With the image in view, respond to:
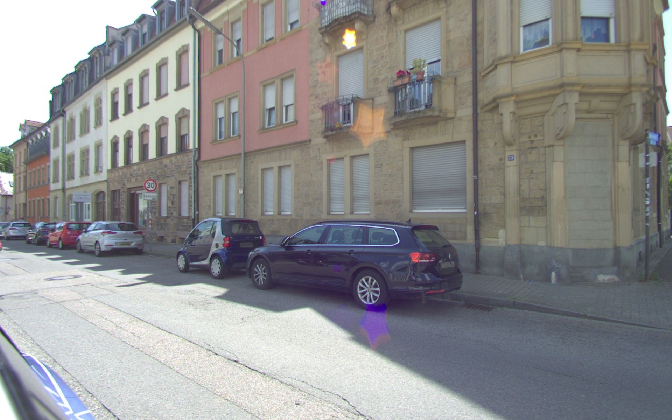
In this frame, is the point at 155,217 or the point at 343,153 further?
the point at 155,217

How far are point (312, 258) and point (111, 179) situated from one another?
23.6m

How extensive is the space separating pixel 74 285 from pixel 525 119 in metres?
10.9

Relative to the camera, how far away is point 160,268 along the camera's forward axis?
10.9 m

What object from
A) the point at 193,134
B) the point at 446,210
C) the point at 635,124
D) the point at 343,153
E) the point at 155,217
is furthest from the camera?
the point at 155,217

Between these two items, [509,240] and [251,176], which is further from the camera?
[251,176]

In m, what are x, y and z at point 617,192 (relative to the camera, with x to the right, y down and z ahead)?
(6.27, -0.34, 7.63)

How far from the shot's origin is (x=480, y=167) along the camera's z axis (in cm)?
869

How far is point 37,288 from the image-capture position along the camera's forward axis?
24.6 feet

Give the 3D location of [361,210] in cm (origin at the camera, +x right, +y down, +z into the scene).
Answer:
(97, 6, 1115)

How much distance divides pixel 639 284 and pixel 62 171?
39.5 metres

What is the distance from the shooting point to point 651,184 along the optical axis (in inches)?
293

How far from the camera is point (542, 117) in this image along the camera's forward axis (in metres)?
7.84

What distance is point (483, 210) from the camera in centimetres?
862

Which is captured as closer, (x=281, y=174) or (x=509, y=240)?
(x=509, y=240)

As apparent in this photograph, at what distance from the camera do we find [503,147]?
8.31 meters

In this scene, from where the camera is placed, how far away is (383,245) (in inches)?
221

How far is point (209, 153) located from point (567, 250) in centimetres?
1465

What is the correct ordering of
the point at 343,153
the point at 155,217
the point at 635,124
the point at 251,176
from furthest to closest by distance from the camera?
the point at 155,217 → the point at 251,176 → the point at 343,153 → the point at 635,124

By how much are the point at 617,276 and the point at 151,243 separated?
20759 mm

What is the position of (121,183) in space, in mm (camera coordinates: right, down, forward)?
(-13940, -1647, 23217)

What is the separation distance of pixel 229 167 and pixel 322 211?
5748 millimetres

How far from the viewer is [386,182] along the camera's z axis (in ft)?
33.9
